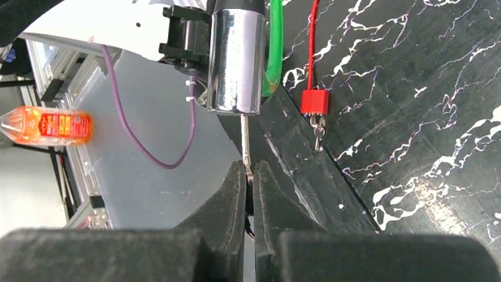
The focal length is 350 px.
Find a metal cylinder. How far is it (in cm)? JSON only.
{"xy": [239, 25], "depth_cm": 13.3}
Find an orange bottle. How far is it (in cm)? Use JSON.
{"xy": [48, 127], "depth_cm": 74.0}
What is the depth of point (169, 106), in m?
0.666
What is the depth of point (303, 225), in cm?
8.3
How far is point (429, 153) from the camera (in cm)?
38.6
